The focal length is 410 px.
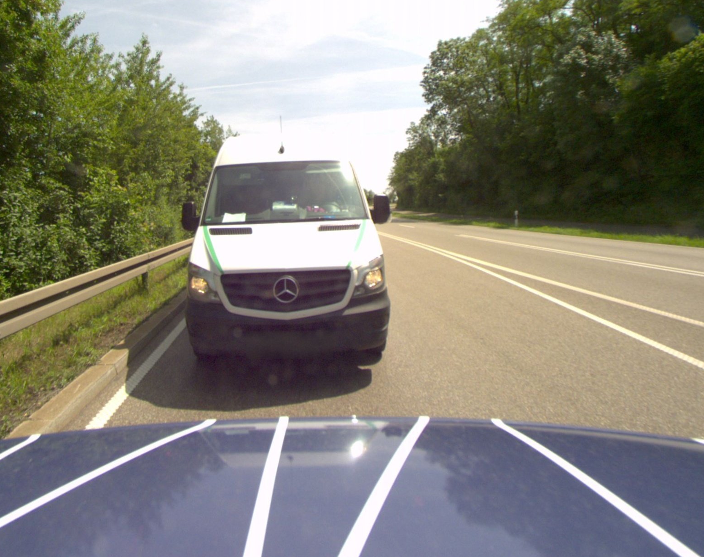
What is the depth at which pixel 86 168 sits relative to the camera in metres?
9.52

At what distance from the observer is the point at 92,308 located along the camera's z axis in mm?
4711

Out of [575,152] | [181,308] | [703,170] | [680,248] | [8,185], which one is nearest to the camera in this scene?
[181,308]

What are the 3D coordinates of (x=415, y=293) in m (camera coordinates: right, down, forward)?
(1.07, 0.24, 8.08)

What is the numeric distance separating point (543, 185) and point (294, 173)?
35.2 meters

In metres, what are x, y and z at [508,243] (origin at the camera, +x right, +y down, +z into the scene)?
(5.83, -1.49, 17.23)

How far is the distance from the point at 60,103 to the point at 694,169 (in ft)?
89.8

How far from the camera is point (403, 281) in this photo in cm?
931

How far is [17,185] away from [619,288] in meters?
11.8

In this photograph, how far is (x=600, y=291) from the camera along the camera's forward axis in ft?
27.6

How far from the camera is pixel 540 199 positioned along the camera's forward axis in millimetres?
36006

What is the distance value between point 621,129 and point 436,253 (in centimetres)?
1855

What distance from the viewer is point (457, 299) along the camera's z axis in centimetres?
766

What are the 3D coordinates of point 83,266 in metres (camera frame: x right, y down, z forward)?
(-5.84, -0.21, 8.21)

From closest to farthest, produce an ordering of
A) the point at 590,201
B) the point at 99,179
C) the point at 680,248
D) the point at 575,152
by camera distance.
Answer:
the point at 99,179 < the point at 680,248 < the point at 575,152 < the point at 590,201

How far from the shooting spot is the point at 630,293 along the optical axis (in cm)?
826

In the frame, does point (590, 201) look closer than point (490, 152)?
Yes

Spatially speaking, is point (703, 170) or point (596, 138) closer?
point (703, 170)

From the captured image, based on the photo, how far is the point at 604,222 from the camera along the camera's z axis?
2801 centimetres

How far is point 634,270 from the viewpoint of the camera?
1064 cm

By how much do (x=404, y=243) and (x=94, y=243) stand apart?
11.8m

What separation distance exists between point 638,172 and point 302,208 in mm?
29823

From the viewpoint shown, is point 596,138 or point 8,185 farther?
point 596,138
